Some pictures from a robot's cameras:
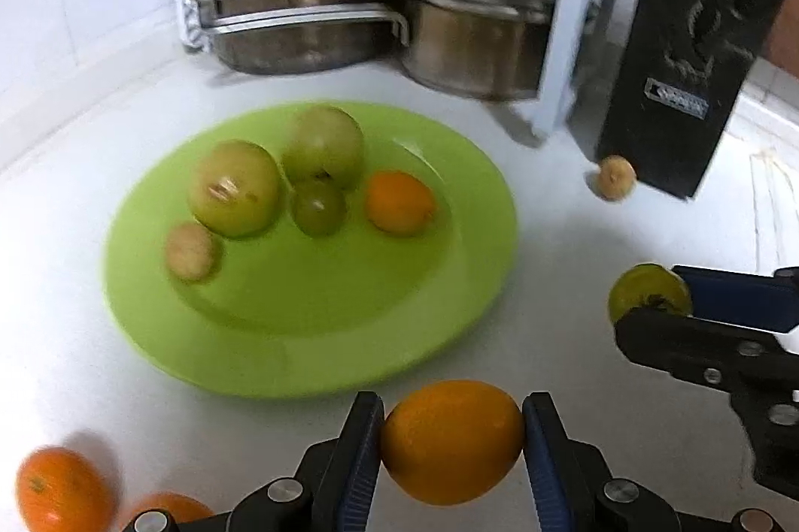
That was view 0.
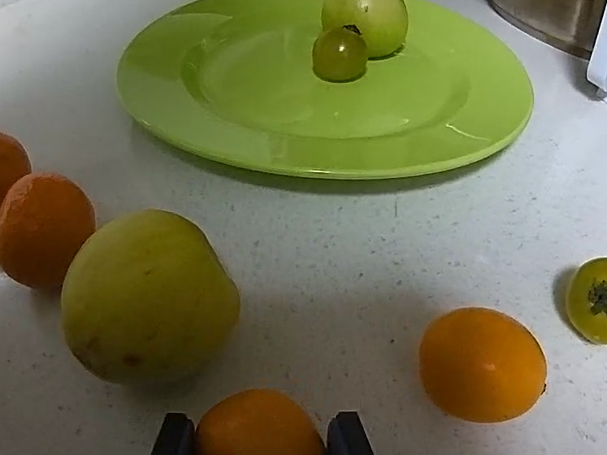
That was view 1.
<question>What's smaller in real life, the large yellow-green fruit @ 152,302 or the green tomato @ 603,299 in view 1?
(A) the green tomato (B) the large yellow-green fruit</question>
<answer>A</answer>
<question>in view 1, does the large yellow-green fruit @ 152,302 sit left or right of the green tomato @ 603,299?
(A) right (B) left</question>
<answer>B</answer>
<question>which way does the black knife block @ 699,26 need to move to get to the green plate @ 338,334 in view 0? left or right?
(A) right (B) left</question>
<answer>B</answer>
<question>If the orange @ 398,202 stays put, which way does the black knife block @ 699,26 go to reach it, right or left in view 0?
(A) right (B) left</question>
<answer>B</answer>
